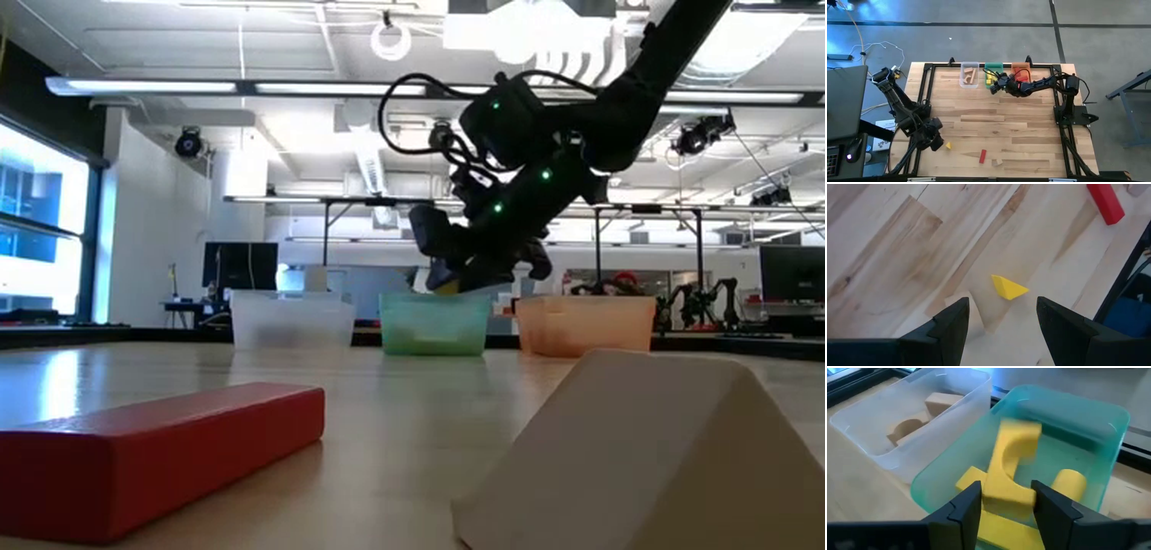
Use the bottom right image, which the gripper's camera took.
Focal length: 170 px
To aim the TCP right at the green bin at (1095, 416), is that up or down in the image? up
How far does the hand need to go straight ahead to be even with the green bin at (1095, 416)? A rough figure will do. around 9 centimetres
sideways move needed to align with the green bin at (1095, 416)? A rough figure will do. right by 10 centimetres
